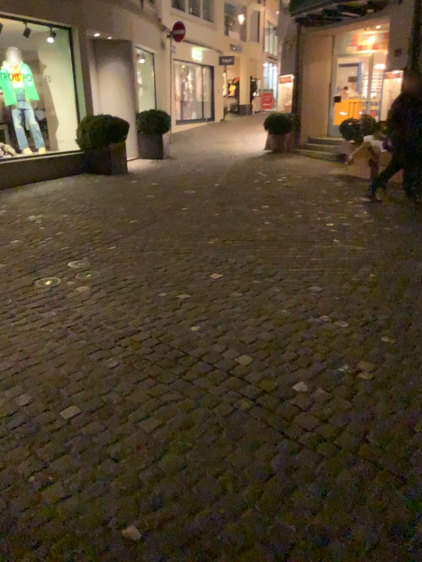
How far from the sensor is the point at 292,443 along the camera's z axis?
6.46 ft

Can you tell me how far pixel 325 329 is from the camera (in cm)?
296

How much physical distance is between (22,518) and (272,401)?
3.84 ft

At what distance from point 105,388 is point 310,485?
111 centimetres

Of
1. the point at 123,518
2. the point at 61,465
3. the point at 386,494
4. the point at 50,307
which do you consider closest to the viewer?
the point at 123,518

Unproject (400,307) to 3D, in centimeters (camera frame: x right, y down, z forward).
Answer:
(134, 23, 328)

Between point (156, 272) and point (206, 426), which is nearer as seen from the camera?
point (206, 426)

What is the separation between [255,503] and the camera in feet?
5.46

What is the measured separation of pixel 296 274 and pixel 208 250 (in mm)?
1026

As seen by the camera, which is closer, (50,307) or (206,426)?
(206,426)

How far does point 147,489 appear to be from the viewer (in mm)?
1727

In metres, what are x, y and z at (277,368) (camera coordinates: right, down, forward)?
(0.36, 0.51, 2.52)

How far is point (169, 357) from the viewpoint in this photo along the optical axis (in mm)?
2643

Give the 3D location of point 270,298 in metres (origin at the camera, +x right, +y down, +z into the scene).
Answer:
(0.45, 0.18, 3.43)

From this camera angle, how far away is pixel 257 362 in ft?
8.49

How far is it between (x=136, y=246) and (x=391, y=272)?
2.45 metres

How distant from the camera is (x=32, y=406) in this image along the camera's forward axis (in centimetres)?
223

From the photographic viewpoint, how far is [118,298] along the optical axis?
3469 mm

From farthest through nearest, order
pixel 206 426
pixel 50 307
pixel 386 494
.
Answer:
pixel 50 307, pixel 206 426, pixel 386 494

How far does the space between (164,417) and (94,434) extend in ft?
1.05

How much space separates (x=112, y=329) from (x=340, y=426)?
5.10 feet

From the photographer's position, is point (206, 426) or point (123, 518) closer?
point (123, 518)

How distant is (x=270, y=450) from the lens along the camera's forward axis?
6.34ft
